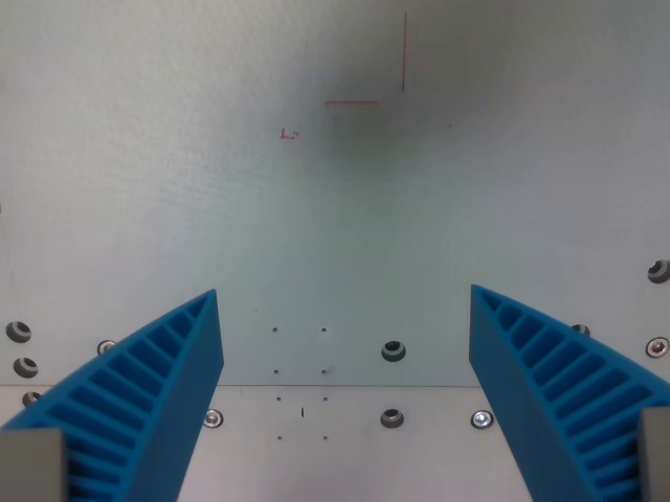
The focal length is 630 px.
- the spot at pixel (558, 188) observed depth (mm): 427
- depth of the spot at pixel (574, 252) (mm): 444
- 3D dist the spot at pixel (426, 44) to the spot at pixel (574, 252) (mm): 177
